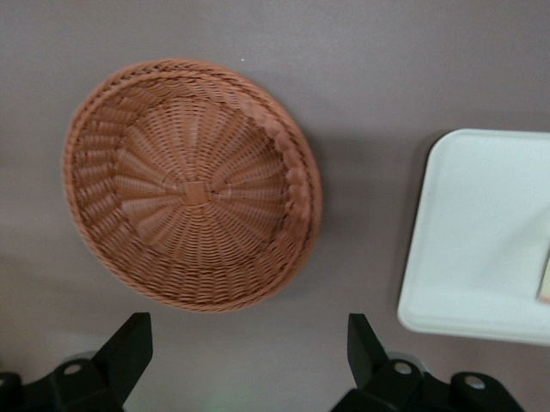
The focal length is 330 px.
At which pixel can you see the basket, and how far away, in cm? column 190, row 181, 40.2 cm
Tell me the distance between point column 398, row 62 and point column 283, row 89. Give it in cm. Approximately 12.3 cm.
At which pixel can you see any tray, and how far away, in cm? column 482, row 250, 40.4 cm
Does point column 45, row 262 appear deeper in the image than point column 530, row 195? Yes.
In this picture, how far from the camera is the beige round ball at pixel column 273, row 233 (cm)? I can't find the beige round ball in this picture.
